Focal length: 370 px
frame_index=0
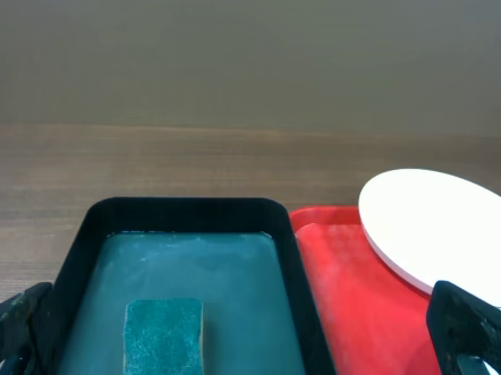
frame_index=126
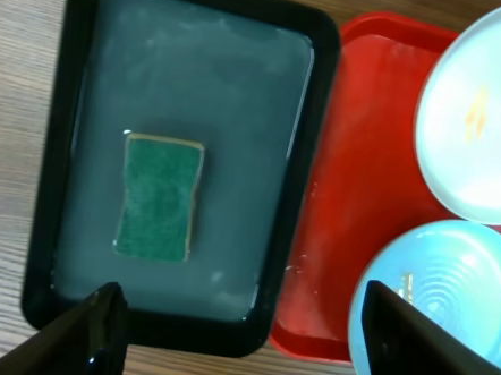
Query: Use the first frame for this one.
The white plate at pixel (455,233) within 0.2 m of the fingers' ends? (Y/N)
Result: N
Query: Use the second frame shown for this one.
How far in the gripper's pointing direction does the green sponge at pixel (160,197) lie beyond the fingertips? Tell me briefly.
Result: 0.165 m.
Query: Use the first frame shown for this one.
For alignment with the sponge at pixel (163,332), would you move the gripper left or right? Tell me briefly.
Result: Left, no doubt.
